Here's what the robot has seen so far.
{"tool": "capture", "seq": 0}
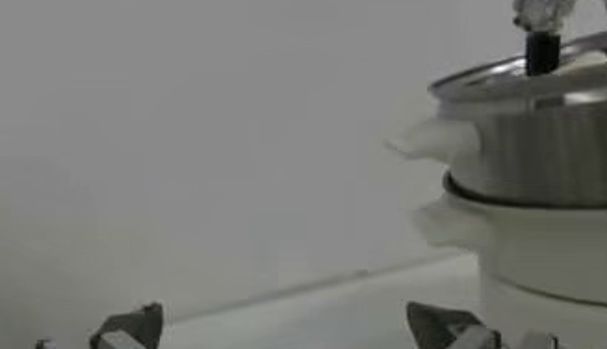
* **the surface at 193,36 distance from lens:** 69.5 centimetres
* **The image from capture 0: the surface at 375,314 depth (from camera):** 62.6 centimetres
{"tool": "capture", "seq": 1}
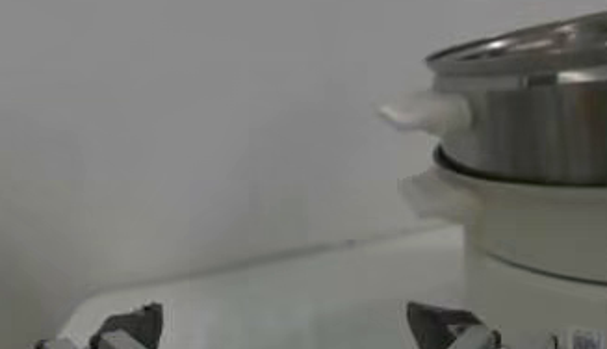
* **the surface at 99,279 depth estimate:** 75.5 centimetres
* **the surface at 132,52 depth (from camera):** 69.9 centimetres
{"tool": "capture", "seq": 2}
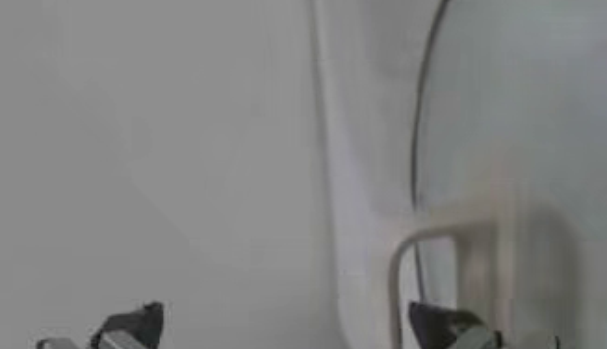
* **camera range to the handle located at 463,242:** 31.2 centimetres
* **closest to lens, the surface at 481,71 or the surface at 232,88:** the surface at 481,71
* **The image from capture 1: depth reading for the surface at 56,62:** 69.8 centimetres
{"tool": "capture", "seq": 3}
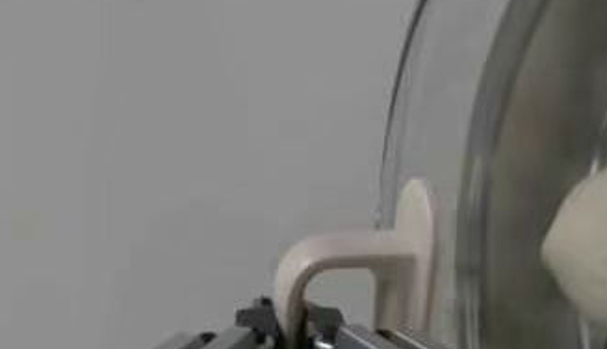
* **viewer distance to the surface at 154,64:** 48.9 centimetres
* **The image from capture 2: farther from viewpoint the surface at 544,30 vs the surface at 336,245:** the surface at 336,245
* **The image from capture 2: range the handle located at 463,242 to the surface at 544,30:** 12.4 centimetres
